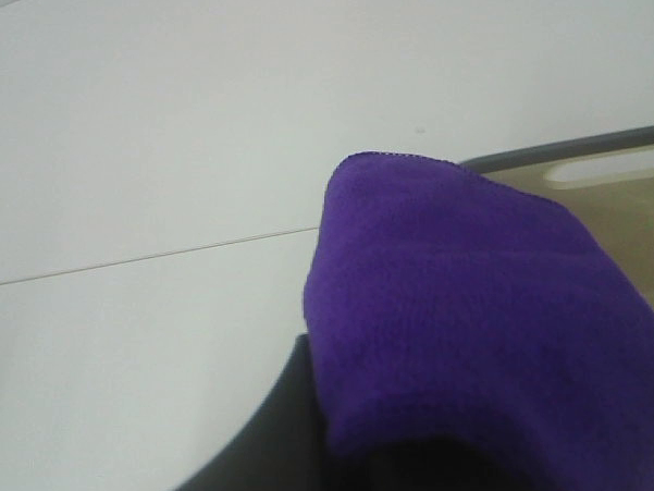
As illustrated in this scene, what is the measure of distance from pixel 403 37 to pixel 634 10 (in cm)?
18.8

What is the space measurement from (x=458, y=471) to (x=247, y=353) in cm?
41.6

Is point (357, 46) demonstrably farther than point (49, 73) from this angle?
No

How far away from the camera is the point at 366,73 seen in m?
0.506

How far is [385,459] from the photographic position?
0.236ft

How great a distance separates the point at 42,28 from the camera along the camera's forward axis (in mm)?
730

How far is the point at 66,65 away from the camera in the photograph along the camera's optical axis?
682 mm

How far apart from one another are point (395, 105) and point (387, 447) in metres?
0.438

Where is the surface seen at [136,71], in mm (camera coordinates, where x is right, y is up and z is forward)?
(-219, 201, 629)

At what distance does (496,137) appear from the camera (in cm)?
43.7

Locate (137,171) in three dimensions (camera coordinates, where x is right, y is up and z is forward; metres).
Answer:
(-0.199, 0.078, 0.575)

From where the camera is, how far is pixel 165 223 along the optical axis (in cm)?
53.9

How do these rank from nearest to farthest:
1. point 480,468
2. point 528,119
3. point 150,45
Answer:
point 480,468, point 528,119, point 150,45

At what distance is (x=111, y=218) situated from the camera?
1.862ft

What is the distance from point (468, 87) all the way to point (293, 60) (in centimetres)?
18.4

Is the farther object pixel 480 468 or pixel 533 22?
pixel 533 22

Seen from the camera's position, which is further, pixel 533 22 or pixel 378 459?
pixel 533 22

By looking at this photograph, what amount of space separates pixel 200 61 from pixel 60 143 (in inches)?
7.66

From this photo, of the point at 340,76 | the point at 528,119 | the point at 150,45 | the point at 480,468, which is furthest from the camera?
the point at 150,45

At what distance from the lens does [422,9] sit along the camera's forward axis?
50.5cm

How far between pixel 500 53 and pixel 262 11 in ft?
0.873

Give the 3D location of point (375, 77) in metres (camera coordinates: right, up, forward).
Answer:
(0.045, 0.155, 0.500)

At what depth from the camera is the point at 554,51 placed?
0.441 m
